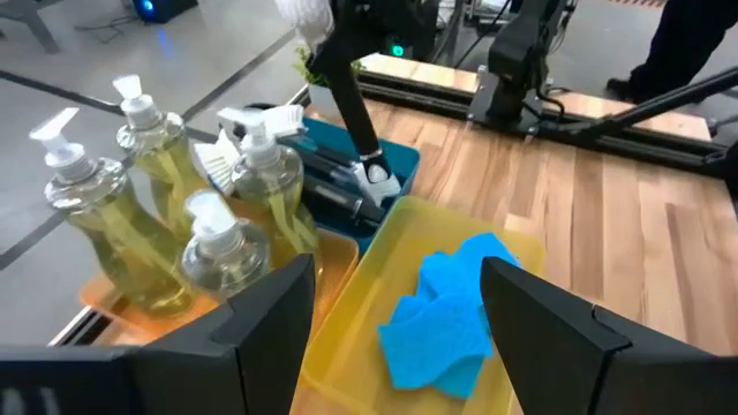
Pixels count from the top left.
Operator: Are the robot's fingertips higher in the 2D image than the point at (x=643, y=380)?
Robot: yes
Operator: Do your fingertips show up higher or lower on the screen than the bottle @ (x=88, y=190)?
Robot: lower
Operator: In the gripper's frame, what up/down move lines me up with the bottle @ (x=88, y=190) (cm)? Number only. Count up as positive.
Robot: -3.6
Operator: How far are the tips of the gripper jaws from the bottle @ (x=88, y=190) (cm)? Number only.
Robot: 32.5
